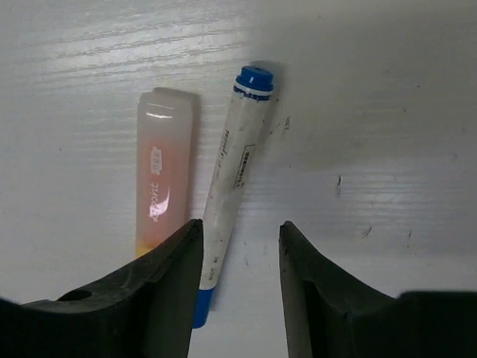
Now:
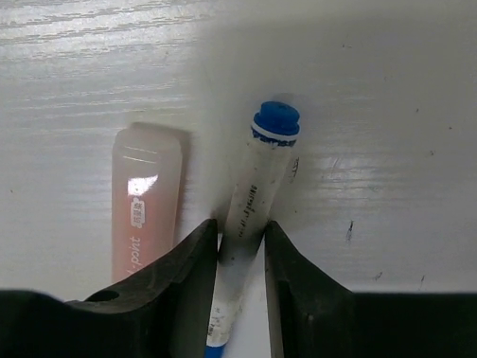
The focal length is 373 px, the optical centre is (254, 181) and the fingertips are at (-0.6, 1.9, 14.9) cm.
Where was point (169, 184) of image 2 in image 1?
[183, 136]
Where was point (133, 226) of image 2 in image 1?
[153, 173]
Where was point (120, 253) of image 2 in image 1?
[142, 198]
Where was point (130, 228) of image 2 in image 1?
[150, 175]
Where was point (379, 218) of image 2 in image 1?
[364, 173]
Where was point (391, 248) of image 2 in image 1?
[378, 203]
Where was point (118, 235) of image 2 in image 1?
[141, 181]
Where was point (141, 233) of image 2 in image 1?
[159, 179]
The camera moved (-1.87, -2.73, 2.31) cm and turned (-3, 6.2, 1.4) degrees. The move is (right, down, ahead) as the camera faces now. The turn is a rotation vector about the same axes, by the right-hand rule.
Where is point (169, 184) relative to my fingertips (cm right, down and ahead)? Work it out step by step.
In image 1: (183, 136)
Lens distortion: small
Without the rotation = (183, 136) rotated by (3, -6.2, -1.4) degrees = (138, 117)
Shift in y = 117 - 184 = -67 px
Pixels from centre = 117 - 181 = -64 px
Depth = (focal length × move down - pixels from centre × move ahead) / shift = (373 × (-2.73) - (-64) × 2.31) / (-67) = (-1018.29 - (-147.84)) / (-67) = -870.45 / (-67) = 13.0 cm
Right of the camera = (x - centre x) × depth / focal length = (169 - 254) × 13.0 / 373 = -3.0 cm
Down from the camera = (y - centre y) × depth / focal length = (184 - 181) × 13.0 / 373 = 0.1 cm
From the fingertips = (right, down, depth) - fingertips = (-3.0, 0.1, 13.0) - (-0.6, 1.9, 14.9) = (-2.4, -1.8, -1.9) cm
Between the fingers? no
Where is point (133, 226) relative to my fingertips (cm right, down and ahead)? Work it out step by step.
In image 1: (153, 173)
Lens distortion: small
Without the rotation = (153, 173) rotated by (3, -6.2, -1.4) degrees = (107, 156)
Shift in y = 156 - 226 = -70 px
Pixels from centre = 156 - 181 = -25 px
Depth = (focal length × move down - pixels from centre × move ahead) / shift = (373 × (-2.73) - (-25) × 2.31) / (-70) = (-1018.29 - (-57.75)) / (-70) = -960.54 / (-70) = 13.7 cm
Right of the camera = (x - centre x) × depth / focal length = (133 - 254) × 13.7 / 373 = -4.4 cm
Down from the camera = (y - centre y) × depth / focal length = (226 - 181) × 13.7 / 373 = 1.7 cm
From the fingertips = (right, down, depth) - fingertips = (-4.4, 1.7, 13.7) - (-0.6, 1.9, 14.9) = (-3.8, -0.2, -1.2) cm
Between the fingers? maybe
